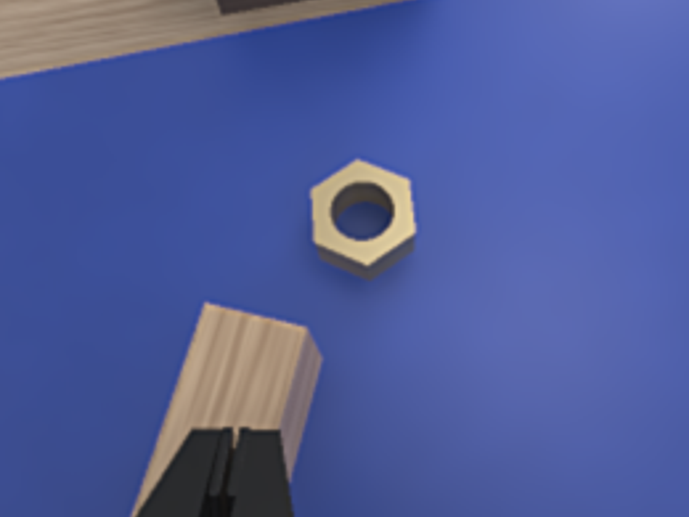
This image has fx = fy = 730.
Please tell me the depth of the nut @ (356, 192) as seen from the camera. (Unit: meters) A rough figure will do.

0.20

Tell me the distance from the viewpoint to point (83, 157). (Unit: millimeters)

215

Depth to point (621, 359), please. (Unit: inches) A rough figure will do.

7

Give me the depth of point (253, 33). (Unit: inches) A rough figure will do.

9

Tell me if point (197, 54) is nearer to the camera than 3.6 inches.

no

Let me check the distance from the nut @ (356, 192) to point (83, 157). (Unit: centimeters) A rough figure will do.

8

